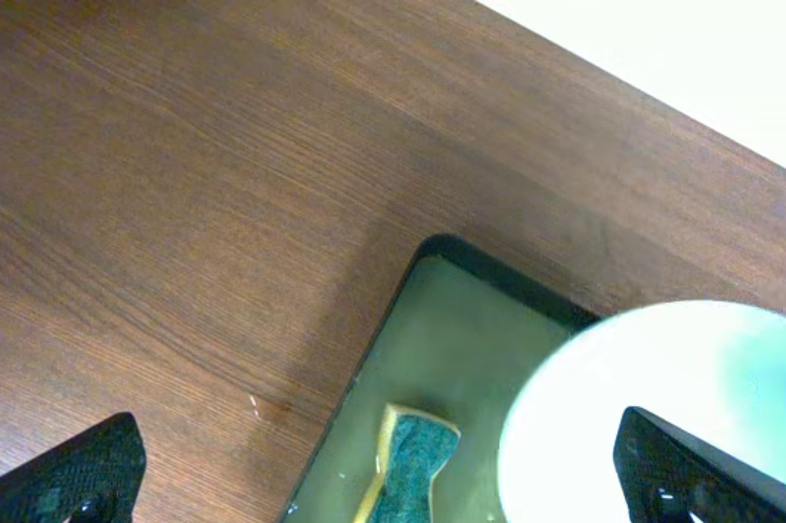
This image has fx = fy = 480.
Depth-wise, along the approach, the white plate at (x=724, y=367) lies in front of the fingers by 12.0 cm.
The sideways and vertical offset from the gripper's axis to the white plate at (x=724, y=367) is 17.0 cm right and 7.7 cm down.
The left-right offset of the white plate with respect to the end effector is 17.0 cm right.
